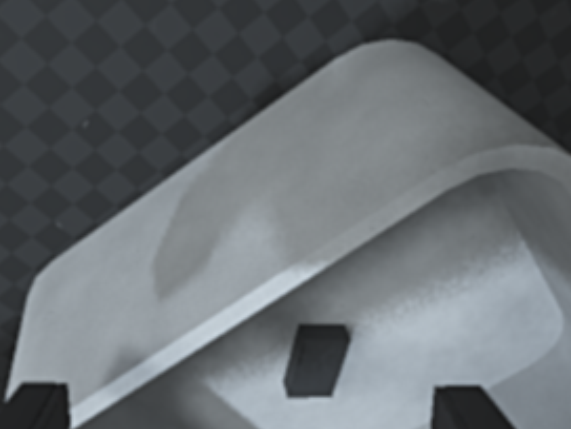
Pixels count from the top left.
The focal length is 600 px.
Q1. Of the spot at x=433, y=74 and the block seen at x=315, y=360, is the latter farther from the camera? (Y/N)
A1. Y

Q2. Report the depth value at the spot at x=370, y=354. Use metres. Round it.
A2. 0.28 metres

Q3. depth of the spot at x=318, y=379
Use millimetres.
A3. 267 millimetres

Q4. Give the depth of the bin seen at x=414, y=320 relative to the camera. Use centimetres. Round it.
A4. 28 centimetres

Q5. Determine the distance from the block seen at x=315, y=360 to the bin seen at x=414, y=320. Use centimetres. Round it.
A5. 5 centimetres

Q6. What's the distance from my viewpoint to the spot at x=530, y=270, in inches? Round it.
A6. 11 inches

